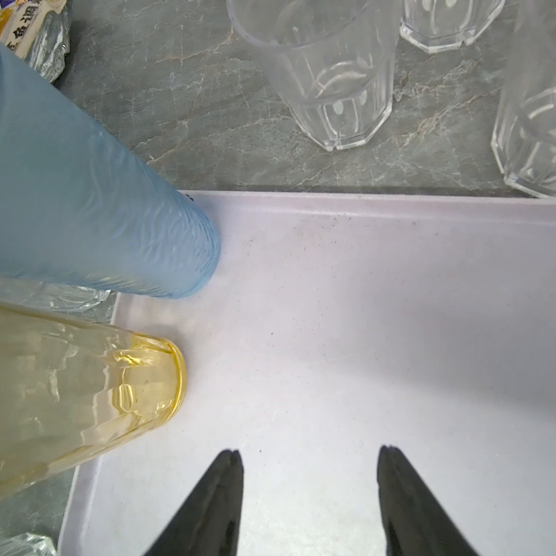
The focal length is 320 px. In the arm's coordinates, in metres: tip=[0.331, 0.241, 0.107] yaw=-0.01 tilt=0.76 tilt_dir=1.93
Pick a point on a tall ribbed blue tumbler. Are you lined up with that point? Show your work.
Tall ribbed blue tumbler: at (4, 186)
Spot straight below the gripper: (363, 416)
Offset right in the picture: about -0.093 m
Offset up in the picture: about 0.079 m
Picture right, in the arm's axes = (cos(yaw), sin(yaw)) = (cos(-0.01), sin(-0.01)) = (1.000, -0.010)
Picture up, in the arm's axes = (-sin(yaw), cos(yaw)) = (0.010, 1.000)
Move = offset right * picture right + offset up * picture up = -0.093 * (1.000, -0.010) + 0.079 * (0.010, 1.000) = (-0.092, 0.080) m
Target = tip + move = (0.331, 0.241) + (-0.092, 0.080) = (0.239, 0.321) m
Distance to move = sqrt((-0.092)^2 + 0.080^2) = 0.122 m
Lined up (within 0.02 m)? 0.122 >= 0.02, so no
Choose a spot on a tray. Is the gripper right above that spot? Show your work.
Tray: at (541, 342)
Spot straight below the gripper: (363, 416)
Offset right in the picture: about 0.093 m
Offset up in the picture: about 0.039 m
Picture right, in the arm's axes = (cos(yaw), sin(yaw)) = (cos(-0.01), sin(-0.01)) = (1.000, -0.010)
Picture up, in the arm's axes = (-sin(yaw), cos(yaw)) = (0.010, 1.000)
Move = offset right * picture right + offset up * picture up = 0.093 * (1.000, -0.010) + 0.039 * (0.010, 1.000) = (0.093, 0.038) m
Target = tip + move = (0.331, 0.241) + (0.093, 0.038) = (0.424, 0.279) m
Distance to move = sqrt(0.093^2 + 0.038^2) = 0.100 m
Lined up (within 0.02 m)? 0.100 >= 0.02, so no
